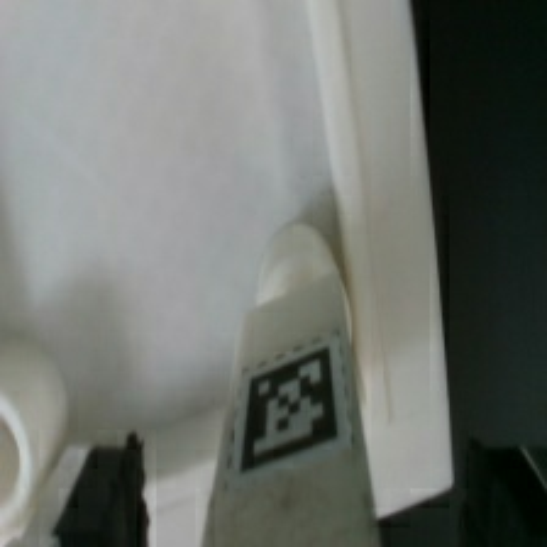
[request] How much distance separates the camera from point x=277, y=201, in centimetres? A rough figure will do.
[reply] 15
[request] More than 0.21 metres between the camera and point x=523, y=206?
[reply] no
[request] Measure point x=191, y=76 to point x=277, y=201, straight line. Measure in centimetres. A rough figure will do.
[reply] 4
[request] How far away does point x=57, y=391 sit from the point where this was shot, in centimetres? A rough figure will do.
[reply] 16
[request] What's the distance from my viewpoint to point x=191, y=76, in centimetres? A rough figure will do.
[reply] 14
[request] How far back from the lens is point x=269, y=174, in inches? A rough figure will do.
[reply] 6
